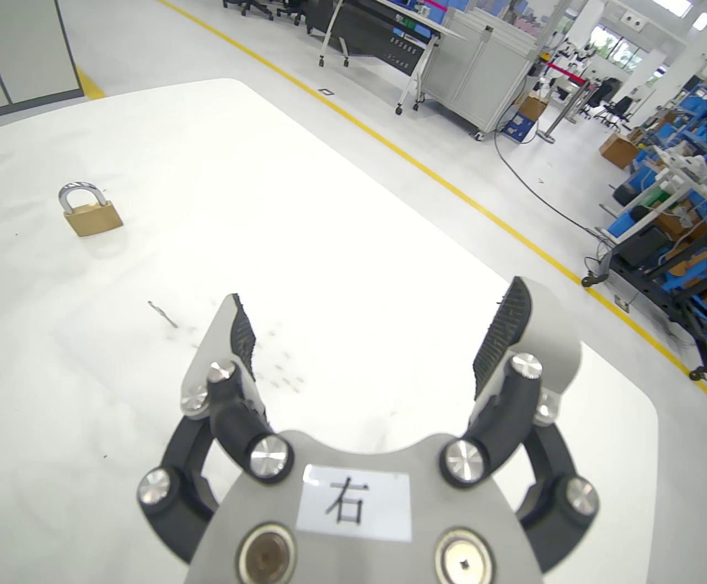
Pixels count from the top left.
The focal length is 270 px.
What's the depth of pixel (x=633, y=464) in this frame (metres)? Return JSON. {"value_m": 0.29}
Depth-wise, which is further back, pixel (x=532, y=193) or pixel (x=475, y=124)? Return JSON. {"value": "pixel (x=475, y=124)"}
how much deeper in the frame is pixel (x=362, y=80) than pixel (x=164, y=192)
(Unit: metres) Return JSON. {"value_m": 2.41}
Measure pixel (x=532, y=193) to pixel (x=633, y=464), straight line. (Unit: metres) Return JSON. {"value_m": 2.56}
Which is the far one, pixel (x=126, y=187) or pixel (x=113, y=61)? Return JSON. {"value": "pixel (x=113, y=61)"}
If you measured straight from pixel (x=113, y=61) to pixel (x=126, y=187) with a ruler, what would you get (metres)? Return JSON. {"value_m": 2.65}
